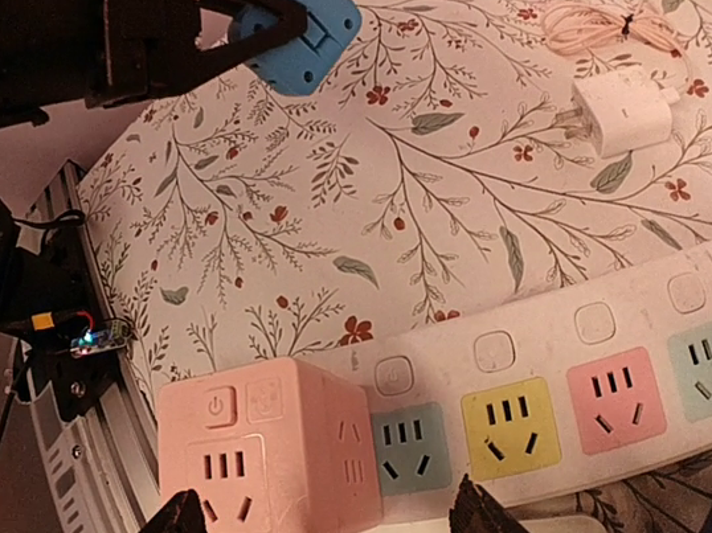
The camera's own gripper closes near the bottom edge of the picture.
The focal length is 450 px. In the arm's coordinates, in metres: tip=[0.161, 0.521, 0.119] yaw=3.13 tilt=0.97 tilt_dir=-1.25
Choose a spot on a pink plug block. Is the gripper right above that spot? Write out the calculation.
Pink plug block: at (269, 437)
Spot straight below the gripper: (415, 499)
Offset right in the picture ~ -0.027 m
Offset up in the picture ~ 0.022 m
Picture right, in the arm's axes = (cos(yaw), sin(yaw)) = (cos(3.13), sin(3.13)) = (-1.000, 0.012)
Picture up, in the arm's axes = (-sin(yaw), cos(yaw)) = (-0.012, -1.000)
Move = offset right * picture right + offset up * picture up = -0.027 * (-1.000, 0.012) + 0.022 * (-0.012, -1.000) = (0.027, -0.022) m
Goal = tip + move = (0.161, 0.521) + (0.027, -0.022) = (0.188, 0.499) m
Length of the move = sqrt(0.027**2 + (-0.022)**2) = 0.035 m
Lined up (within 0.02 m)? 0.035 >= 0.02, so no
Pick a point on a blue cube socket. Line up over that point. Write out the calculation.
Blue cube socket: at (295, 66)
Spot straight below the gripper: (415, 499)
Offset right in the picture ~ -0.024 m
Offset up in the picture ~ 0.193 m
Picture right, in the arm's axes = (cos(yaw), sin(yaw)) = (cos(3.13), sin(3.13)) = (-1.000, 0.012)
Picture up, in the arm's axes = (-sin(yaw), cos(yaw)) = (-0.012, -1.000)
Move = offset right * picture right + offset up * picture up = -0.024 * (-1.000, 0.012) + 0.193 * (-0.012, -1.000) = (0.022, -0.193) m
Goal = tip + move = (0.161, 0.521) + (0.022, -0.193) = (0.183, 0.328) m
Length of the move = sqrt(0.022**2 + (-0.193)**2) = 0.194 m
Lined up to begin with (within 0.02 m)? 0.194 >= 0.02, so no
